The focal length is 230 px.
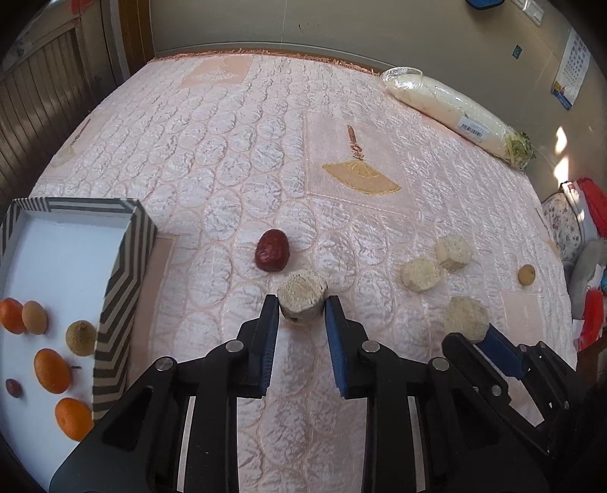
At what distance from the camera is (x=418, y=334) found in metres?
0.14

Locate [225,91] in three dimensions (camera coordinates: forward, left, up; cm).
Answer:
(24.6, 9.9, 20.6)

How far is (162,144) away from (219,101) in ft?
0.32

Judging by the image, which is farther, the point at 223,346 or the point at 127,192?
the point at 127,192

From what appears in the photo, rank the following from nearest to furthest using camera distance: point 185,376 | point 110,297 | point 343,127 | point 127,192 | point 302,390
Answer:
point 185,376, point 110,297, point 302,390, point 127,192, point 343,127

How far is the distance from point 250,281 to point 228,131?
0.518 ft

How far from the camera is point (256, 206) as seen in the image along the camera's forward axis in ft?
0.56

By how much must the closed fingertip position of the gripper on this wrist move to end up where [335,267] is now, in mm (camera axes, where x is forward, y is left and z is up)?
(26, -24, 21)

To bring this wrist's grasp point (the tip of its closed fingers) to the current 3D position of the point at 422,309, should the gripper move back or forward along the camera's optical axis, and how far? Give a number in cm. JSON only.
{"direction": "forward", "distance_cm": 2.0}

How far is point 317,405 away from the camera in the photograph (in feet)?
0.38

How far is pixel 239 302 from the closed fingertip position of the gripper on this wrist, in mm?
37

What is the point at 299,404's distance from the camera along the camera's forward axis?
11.4cm

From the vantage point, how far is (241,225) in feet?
0.53

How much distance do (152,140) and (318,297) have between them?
0.23 meters

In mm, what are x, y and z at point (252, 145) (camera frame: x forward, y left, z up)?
(201, 45, 96)

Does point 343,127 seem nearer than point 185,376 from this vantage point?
No

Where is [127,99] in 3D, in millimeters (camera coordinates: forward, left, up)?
(234, 271, 234)

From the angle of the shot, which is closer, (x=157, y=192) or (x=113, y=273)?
(x=113, y=273)

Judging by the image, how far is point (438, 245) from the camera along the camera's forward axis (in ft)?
0.56

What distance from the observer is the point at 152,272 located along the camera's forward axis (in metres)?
0.14

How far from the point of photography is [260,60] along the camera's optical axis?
31.2 cm

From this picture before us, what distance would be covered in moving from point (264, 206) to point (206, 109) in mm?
164

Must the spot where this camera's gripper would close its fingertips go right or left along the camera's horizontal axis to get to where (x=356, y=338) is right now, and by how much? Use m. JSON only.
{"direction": "right", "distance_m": 0.022}

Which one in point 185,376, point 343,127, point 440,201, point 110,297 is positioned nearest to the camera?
point 185,376

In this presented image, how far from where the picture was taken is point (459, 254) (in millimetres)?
159

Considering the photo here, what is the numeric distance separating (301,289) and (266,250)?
0.04 metres

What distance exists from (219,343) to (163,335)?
37mm
